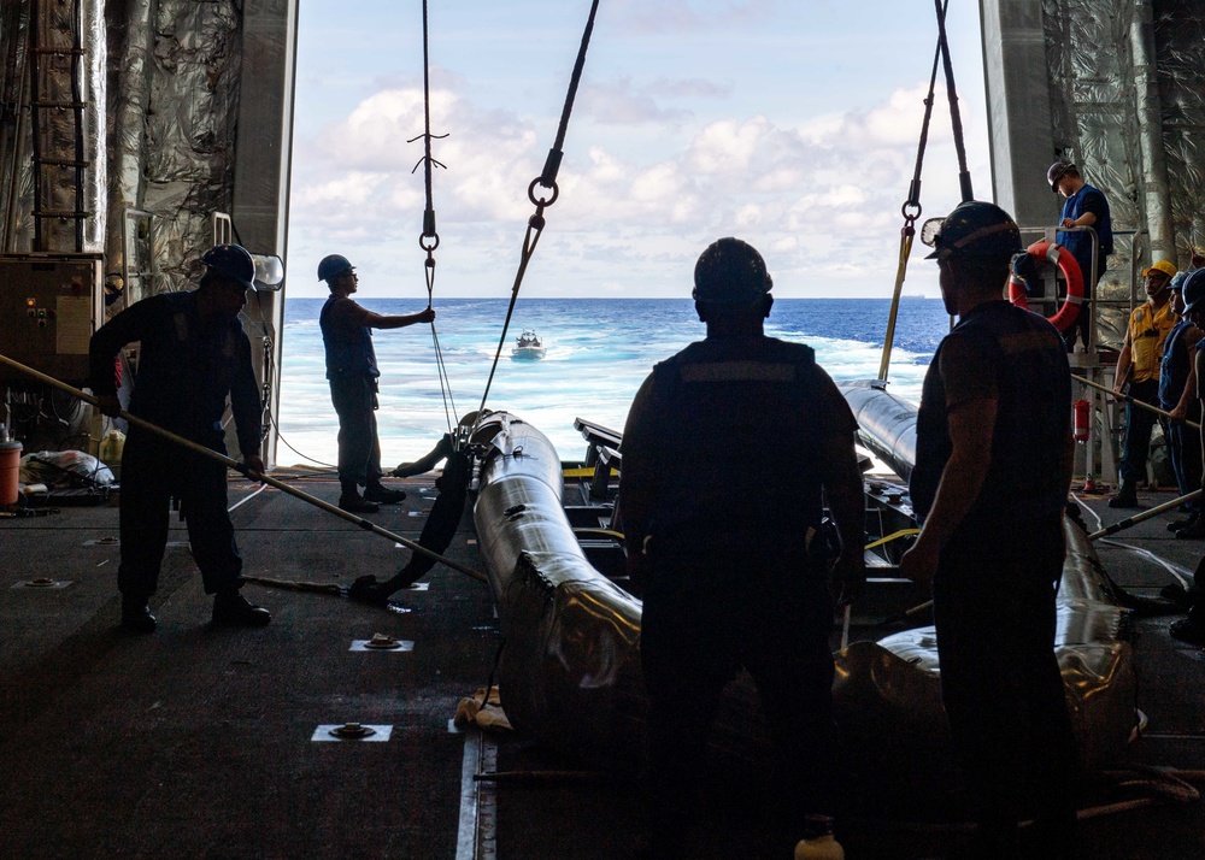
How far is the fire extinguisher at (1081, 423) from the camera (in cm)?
955.5
